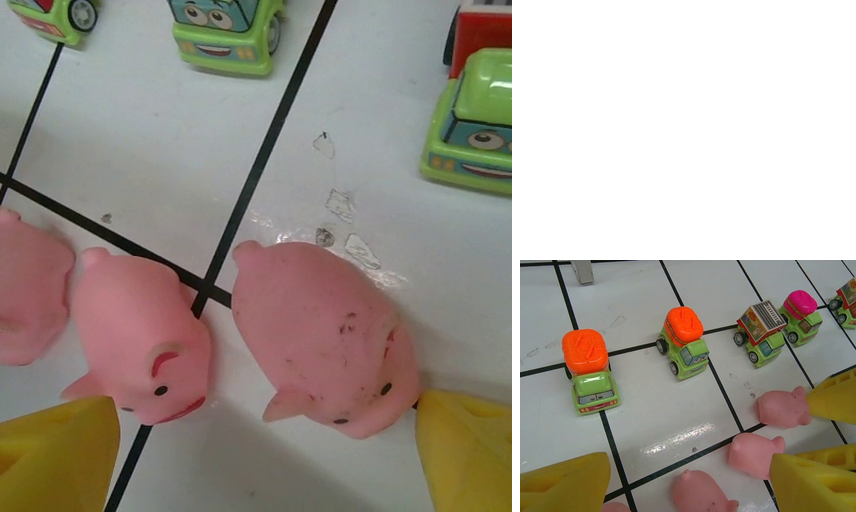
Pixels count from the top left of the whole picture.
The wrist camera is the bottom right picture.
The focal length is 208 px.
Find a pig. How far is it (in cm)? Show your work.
Pixel: (782, 409)
Edges: (779, 391), (786, 428)
Span in pixels = √((786 - 779)² + (428 - 391)²) = 38 px
True span ≈ 3.1 cm
Distance = focal length × true span / span in pixels = 208 × 3.1 / 38 = 17.0 cm
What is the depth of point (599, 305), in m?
0.181
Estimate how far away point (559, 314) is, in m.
0.169
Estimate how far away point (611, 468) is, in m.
0.140
